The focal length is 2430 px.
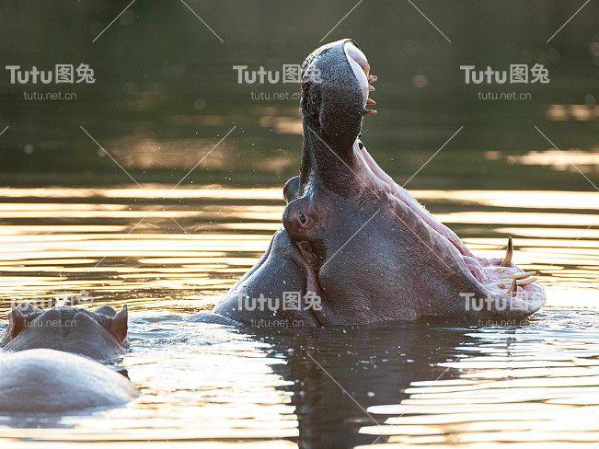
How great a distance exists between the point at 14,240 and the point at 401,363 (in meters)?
7.86

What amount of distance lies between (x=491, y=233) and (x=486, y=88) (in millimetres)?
23073

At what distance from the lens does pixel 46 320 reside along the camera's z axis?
11580 millimetres

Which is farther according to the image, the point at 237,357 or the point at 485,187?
the point at 485,187

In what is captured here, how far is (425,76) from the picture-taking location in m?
45.7

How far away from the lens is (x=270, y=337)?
44.6 ft

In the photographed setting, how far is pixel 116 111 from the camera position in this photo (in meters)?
39.0

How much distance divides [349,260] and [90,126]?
75.2 feet

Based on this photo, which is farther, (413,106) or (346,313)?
(413,106)

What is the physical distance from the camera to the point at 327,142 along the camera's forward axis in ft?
41.6

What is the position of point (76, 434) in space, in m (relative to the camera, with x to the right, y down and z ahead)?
(-0.91, 0.86, 9.89)

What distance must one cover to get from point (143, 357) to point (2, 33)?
4333cm

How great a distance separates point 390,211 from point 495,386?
1722mm

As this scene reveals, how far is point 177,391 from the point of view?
11508 mm

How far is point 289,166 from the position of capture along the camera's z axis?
92.9 feet

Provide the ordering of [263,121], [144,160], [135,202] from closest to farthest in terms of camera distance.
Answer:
[135,202] < [144,160] < [263,121]

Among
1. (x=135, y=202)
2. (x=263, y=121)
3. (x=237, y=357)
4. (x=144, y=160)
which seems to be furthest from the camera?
(x=263, y=121)

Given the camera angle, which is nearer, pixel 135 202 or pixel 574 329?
pixel 574 329

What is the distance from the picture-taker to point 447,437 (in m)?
10.3

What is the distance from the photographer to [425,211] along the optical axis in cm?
1393

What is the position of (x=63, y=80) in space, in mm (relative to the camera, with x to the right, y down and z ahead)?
(-4597, -2799, 47198)

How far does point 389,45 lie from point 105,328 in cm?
4288

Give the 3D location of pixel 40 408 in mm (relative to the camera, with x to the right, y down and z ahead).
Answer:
(-1071, 760, 10056)
